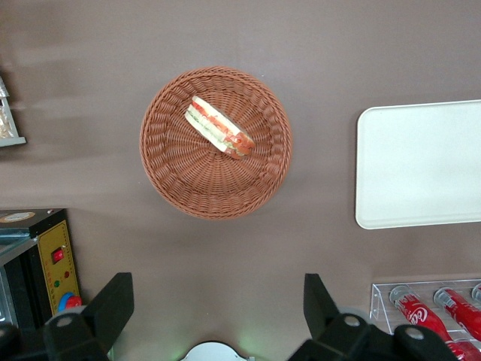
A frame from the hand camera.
Q: In this image, is the reddish-brown wicker basket at (209, 184) narrower than 12 centimetres? Write 1 for yes and 0 for no.
A: 0
Q: Please tell me the depth of the reddish-brown wicker basket at (209, 184) as seen from the camera. I need it in cm. Round it.
A: 62 centimetres
